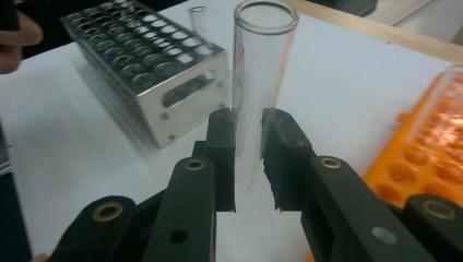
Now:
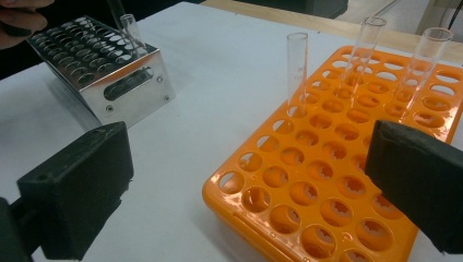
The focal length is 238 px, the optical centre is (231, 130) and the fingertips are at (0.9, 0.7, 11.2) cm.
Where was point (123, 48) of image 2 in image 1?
[181, 44]
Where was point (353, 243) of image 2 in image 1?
out of view
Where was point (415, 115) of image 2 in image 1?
out of view
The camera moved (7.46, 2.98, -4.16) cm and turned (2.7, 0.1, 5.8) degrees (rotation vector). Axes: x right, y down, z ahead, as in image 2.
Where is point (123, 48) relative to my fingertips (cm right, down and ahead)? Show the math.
Same point in image 1: (181, 44)
Lens distortion: small
With the camera's turn undone = (181, 44) rotated by (-2.7, -0.1, -5.8) degrees = (174, 62)
Shift in x = 174 - 123 = 51 px
Pixels from centre = 174 - 231 = -57 px
Depth = (focal length * move right - pixels from centre * move ahead) / shift = (238 * 7.46 - (-57) * (-4.16)) / 51 = (1775.48 - 237.12) / 51 = 1538.36 / 51 = 30.2 cm
Right of the camera = (x - centre x) * depth / focal length = (123 - 231) * 30.2 / 238 = -13.7 cm
Down from the camera = (y - centre y) * depth / focal length = (48 - 130) * 30.2 / 238 = -10.4 cm
From the fingertips = (right, down, depth) - fingertips = (-13.7, -10.4, 30.2) - (0.9, 0.7, 11.2) = (-14.6, -11.1, 19.0) cm
Between the fingers? no
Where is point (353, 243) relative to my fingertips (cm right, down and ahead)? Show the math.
Same point in image 1: out of view, so can't triangulate
Depth by eye ~ 13.3 cm
Right of the camera = (x - centre x) * depth / focal length = (353 - 231) * 13.3 / 238 = 6.8 cm
Down from the camera = (y - centre y) * depth / focal length = (243 - 130) * 13.3 / 238 = 6.3 cm
From the fingertips = (right, down, depth) - fingertips = (6.8, 6.3, 13.3) - (0.9, 0.7, 11.2) = (5.9, 5.6, 2.1) cm
Between the fingers? no
